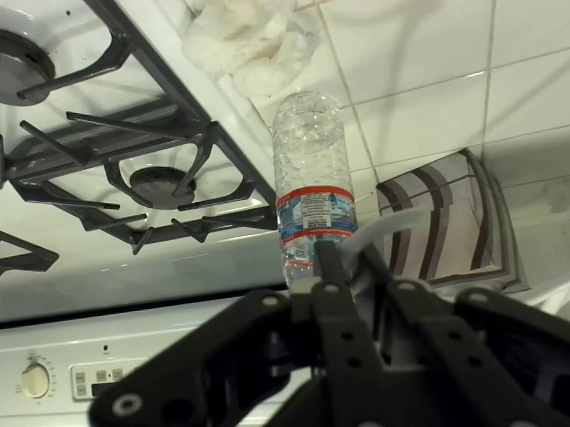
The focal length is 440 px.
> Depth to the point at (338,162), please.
Around 0.349 metres
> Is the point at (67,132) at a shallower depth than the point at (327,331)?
No
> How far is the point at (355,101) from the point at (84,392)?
Around 0.575 metres
